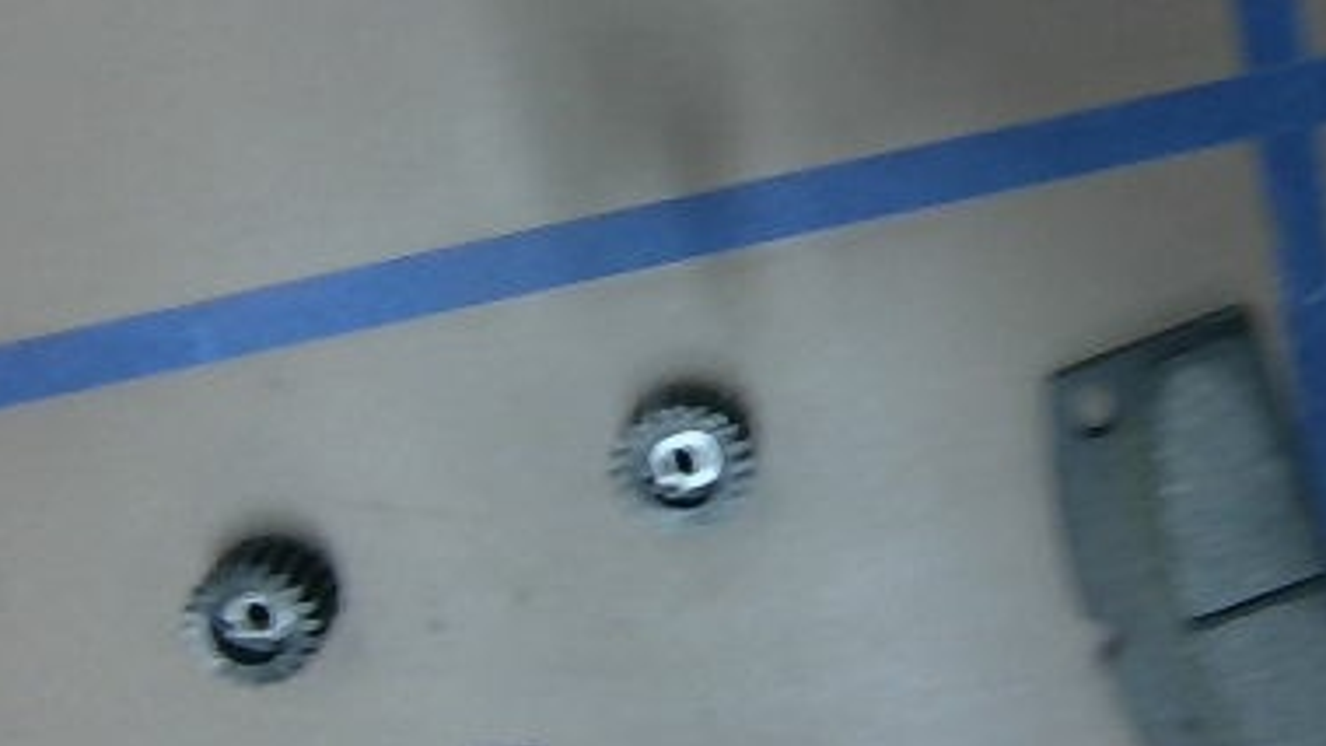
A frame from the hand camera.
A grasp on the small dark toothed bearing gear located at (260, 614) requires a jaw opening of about 2.2 centimeters.
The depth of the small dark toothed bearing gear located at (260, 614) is 26.1 centimeters.
